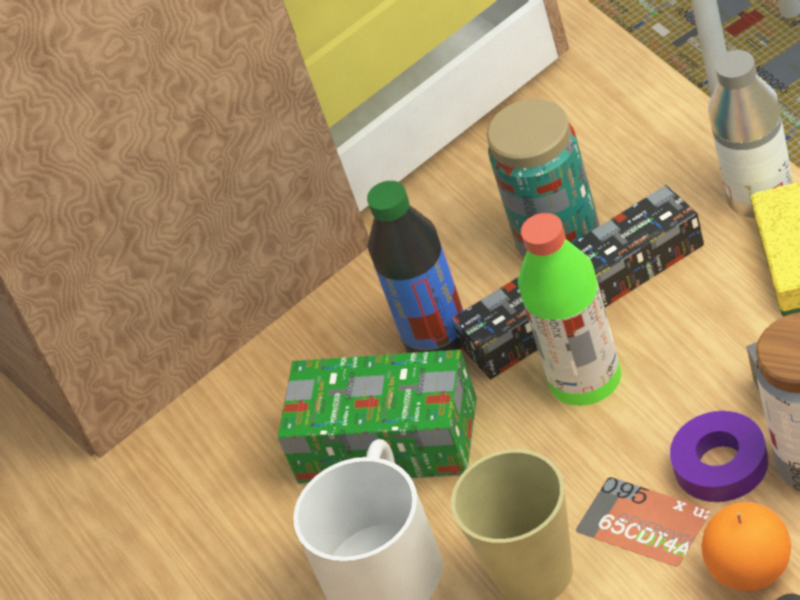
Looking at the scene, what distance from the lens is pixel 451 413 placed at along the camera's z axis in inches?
72.83

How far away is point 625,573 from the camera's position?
5.869 feet

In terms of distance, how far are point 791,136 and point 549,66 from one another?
3.510 ft

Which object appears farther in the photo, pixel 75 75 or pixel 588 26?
pixel 588 26

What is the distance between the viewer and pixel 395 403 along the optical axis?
186.9cm

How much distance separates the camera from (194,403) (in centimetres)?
200.1

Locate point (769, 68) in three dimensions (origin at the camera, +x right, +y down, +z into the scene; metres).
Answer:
(0.484, -0.304, 3.257)

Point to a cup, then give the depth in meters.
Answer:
(512, 510), 1.801 meters

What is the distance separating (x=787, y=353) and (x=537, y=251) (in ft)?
0.654

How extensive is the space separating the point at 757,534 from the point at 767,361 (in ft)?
0.393

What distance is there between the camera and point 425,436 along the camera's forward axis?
185.2cm

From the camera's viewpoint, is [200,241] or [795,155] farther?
[795,155]

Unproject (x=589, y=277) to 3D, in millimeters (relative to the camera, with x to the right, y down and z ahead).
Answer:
(139, -16, 1822)

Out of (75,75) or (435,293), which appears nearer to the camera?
(75,75)

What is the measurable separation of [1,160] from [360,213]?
1.212 feet

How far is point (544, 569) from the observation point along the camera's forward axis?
1753 mm

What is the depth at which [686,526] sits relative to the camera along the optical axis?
1.802 metres

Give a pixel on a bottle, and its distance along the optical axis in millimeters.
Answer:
[567, 315], 1825 millimeters

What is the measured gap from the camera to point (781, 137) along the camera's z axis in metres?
1.942
